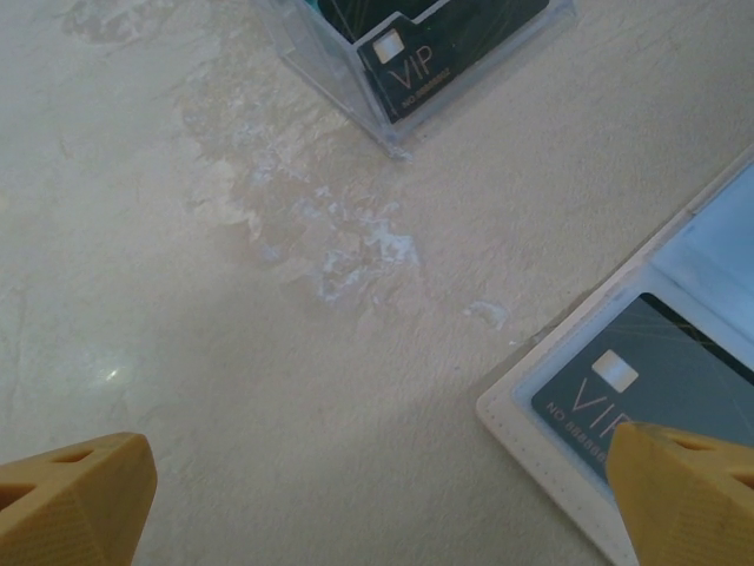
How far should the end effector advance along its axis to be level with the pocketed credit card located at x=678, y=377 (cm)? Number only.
4.1

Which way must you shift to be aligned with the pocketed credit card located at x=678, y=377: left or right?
right

